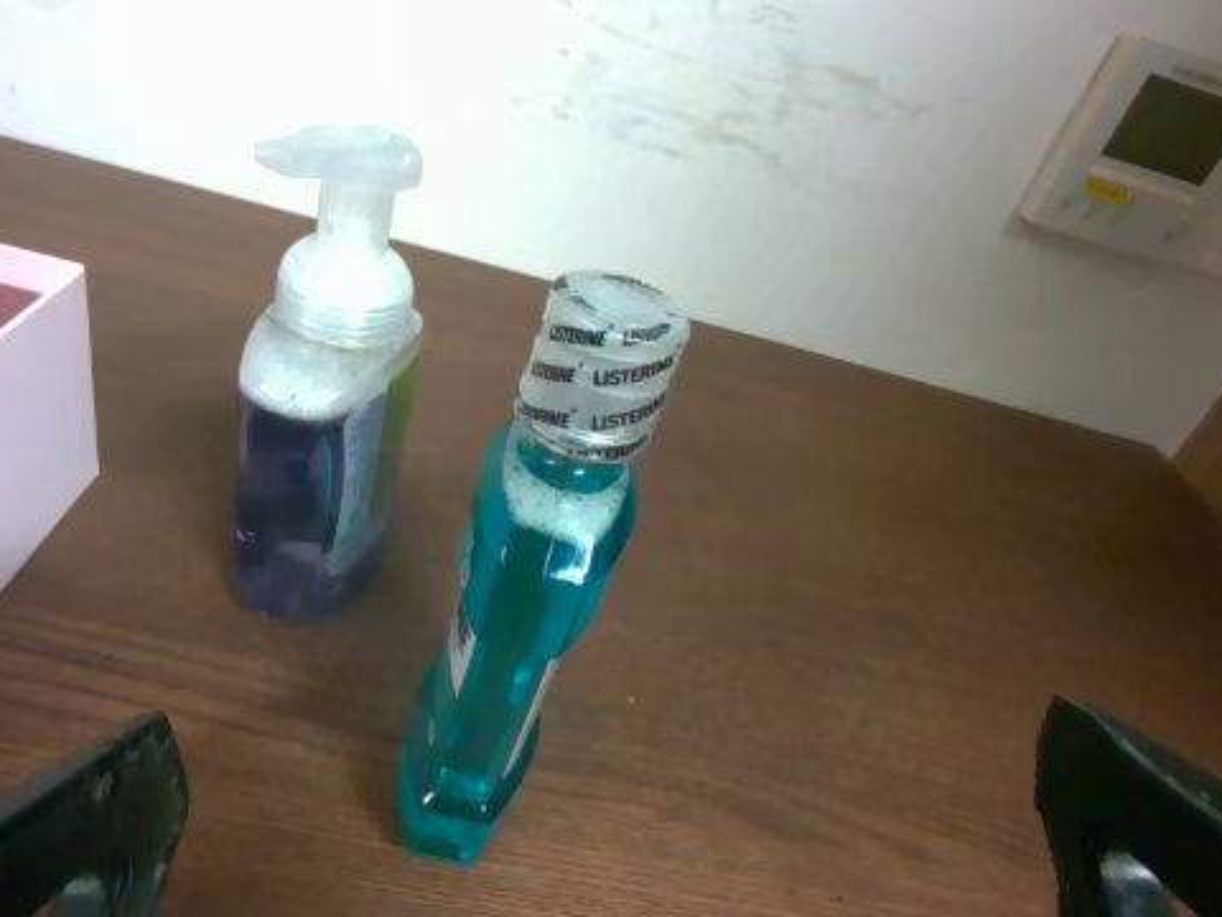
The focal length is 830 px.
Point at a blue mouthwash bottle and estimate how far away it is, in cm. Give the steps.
Position in the image: (553, 505)
Opposite edges: (461, 547), (603, 587)
Apparent size = sqrt((603 - 461)**2 + (587 - 547)**2) = 148 px
True size ~ 3.6 cm
Depth = focal length * true size / apparent size = 830 * 3.6 / 148 = 20.2 cm
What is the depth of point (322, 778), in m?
0.259
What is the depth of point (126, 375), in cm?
39.3
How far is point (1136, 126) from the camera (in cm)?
55.2
